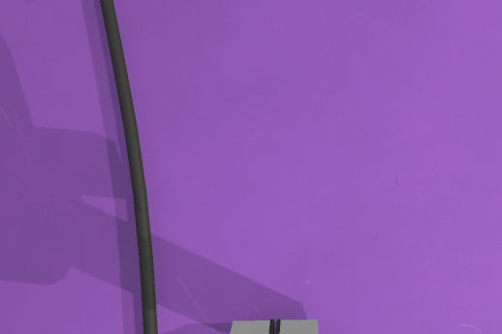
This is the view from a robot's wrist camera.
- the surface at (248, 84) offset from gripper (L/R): 1 centimeter to the left
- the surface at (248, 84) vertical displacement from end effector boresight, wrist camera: 7 centimeters up
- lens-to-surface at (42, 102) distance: 16 centimeters
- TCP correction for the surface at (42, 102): 9 centimeters to the left, 7 centimeters up
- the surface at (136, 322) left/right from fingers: 5 centimeters to the left
